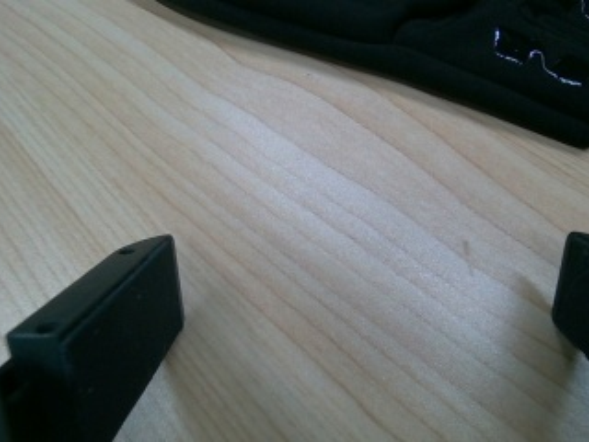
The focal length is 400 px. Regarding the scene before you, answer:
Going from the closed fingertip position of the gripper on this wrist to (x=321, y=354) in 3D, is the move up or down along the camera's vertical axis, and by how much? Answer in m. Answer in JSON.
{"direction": "down", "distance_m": 0.025}

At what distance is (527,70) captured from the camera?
4.51 inches

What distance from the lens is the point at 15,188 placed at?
123 millimetres

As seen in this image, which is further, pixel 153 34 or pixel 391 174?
pixel 153 34

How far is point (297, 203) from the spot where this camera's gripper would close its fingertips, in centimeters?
2.1

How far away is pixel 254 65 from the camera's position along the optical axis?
0.140m

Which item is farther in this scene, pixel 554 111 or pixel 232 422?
pixel 554 111

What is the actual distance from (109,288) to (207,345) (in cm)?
4.0

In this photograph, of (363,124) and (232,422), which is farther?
(363,124)

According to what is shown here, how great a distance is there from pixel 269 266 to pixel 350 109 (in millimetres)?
58

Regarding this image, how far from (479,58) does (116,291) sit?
0.386 ft

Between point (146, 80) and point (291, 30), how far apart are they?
0.052 m

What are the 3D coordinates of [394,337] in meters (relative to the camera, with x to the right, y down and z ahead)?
(0.024, 0.028, 0.094)

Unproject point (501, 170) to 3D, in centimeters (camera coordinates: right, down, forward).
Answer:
(6.1, -1.5, 11.3)

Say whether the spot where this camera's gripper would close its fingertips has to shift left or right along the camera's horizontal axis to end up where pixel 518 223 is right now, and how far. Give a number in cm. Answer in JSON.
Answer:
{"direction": "right", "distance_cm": 4.3}

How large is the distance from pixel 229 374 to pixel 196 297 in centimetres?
2.1

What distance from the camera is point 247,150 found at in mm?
123

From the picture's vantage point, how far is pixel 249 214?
113mm

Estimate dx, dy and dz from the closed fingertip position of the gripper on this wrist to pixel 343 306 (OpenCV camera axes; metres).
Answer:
(-0.007, 0.015, -0.012)

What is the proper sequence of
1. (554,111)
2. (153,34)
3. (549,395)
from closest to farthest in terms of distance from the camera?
(549,395) → (554,111) → (153,34)

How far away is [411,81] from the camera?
0.427 ft

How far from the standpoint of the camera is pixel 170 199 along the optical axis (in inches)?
4.61

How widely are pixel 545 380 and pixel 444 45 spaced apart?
98 mm

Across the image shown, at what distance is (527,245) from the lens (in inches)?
4.01

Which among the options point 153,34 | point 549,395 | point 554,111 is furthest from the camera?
point 153,34

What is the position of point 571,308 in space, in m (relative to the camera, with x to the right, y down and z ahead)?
(0.056, 0.018, 0.076)

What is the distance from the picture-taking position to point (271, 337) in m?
0.097
